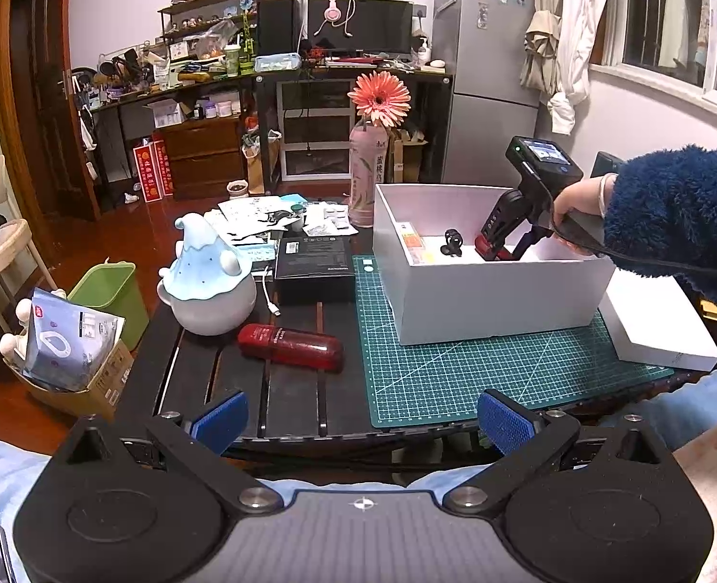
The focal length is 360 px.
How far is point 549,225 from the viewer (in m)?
0.40

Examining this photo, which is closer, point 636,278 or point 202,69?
point 636,278

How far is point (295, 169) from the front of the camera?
209.2 centimetres

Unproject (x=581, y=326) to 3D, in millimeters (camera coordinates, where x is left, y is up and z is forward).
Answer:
(-309, -45, 427)

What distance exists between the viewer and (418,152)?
1.93 metres

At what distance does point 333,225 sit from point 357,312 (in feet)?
0.72

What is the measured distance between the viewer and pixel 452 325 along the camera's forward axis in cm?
38.8

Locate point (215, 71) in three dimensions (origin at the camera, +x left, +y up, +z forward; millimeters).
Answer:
(748, 1157, 1502)

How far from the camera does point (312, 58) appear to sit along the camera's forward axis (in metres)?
1.57

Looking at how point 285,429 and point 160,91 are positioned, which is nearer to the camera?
point 285,429

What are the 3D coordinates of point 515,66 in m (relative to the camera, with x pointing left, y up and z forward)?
(-0.773, 1.136, 1.399)

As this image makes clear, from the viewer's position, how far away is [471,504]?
2.19 inches

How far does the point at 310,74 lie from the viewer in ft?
4.83

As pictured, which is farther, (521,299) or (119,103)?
(119,103)

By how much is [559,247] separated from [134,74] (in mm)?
2320

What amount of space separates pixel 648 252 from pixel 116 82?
2.47m

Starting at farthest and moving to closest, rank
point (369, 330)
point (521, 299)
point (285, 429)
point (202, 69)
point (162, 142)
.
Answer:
1. point (162, 142)
2. point (202, 69)
3. point (369, 330)
4. point (521, 299)
5. point (285, 429)

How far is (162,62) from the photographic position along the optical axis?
1540 mm

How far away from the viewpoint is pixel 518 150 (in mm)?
386

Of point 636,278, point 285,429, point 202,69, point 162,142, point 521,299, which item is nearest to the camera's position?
point 285,429

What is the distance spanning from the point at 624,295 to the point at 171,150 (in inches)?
84.00

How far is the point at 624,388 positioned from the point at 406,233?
14.46 inches

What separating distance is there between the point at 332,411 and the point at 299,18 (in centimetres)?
192.1
